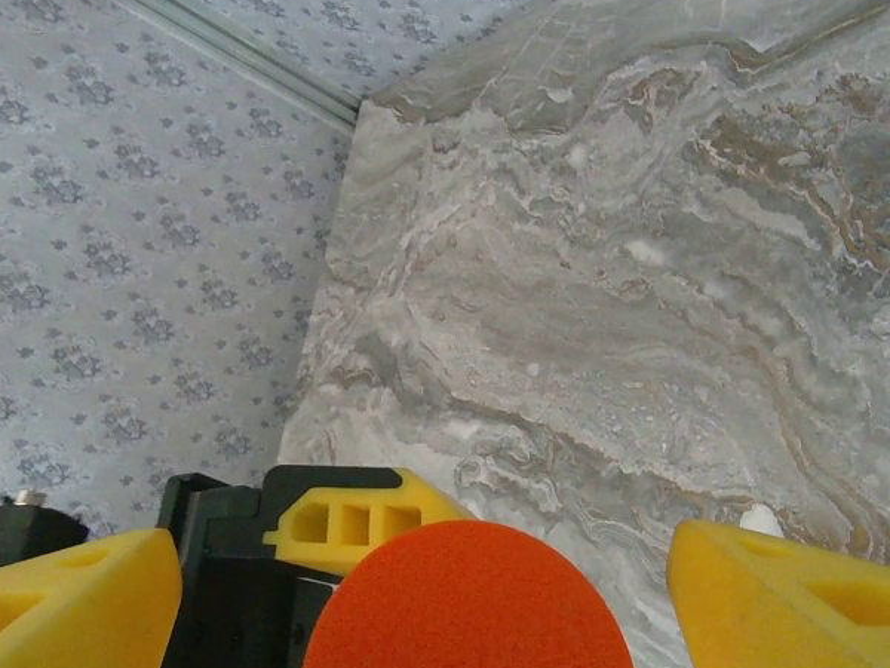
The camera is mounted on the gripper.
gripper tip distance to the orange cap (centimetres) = 1
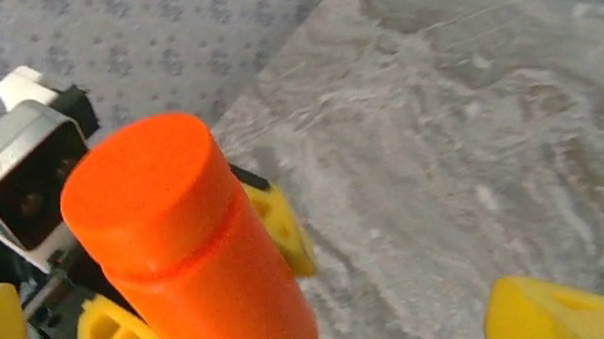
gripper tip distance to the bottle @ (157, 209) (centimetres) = 6
